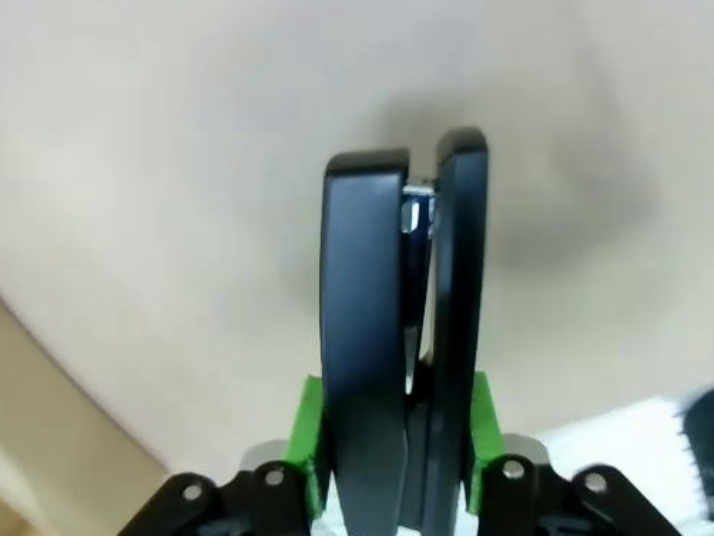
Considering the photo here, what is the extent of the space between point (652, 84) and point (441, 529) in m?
0.147

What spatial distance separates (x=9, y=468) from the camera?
199 millimetres

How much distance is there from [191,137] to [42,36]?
0.242 feet

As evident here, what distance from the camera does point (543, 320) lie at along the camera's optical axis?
192mm

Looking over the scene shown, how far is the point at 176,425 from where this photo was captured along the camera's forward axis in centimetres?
26.1

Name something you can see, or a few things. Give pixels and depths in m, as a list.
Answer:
- stapler [368, 327]: 0.113 m

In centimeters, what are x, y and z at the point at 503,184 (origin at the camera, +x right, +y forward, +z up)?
(4.8, 16.4, 2.7)

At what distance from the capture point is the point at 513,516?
86mm

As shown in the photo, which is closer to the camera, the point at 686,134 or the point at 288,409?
the point at 686,134

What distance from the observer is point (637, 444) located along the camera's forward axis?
0.419 meters

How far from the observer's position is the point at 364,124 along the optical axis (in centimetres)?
16.0

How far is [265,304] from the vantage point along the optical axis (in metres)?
0.206

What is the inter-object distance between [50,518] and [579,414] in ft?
0.858

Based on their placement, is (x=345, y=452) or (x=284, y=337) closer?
(x=345, y=452)

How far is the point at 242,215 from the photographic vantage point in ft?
0.606

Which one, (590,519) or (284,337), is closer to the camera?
(590,519)

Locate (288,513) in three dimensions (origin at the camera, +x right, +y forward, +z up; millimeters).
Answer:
(-13, 92, -47)

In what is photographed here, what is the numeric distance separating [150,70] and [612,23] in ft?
0.485
